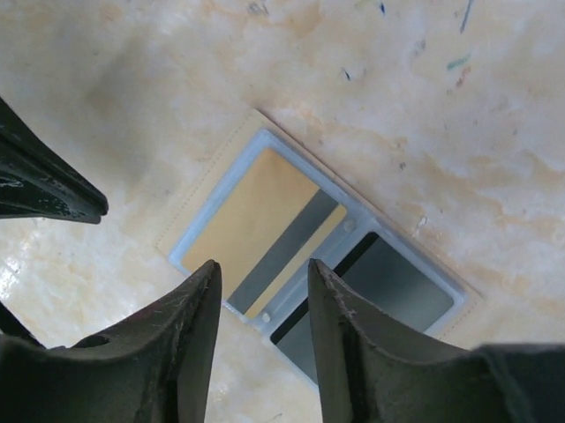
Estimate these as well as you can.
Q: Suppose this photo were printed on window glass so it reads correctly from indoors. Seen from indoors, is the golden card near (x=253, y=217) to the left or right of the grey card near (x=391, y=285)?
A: Left
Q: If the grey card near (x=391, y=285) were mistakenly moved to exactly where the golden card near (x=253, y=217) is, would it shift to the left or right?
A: Left
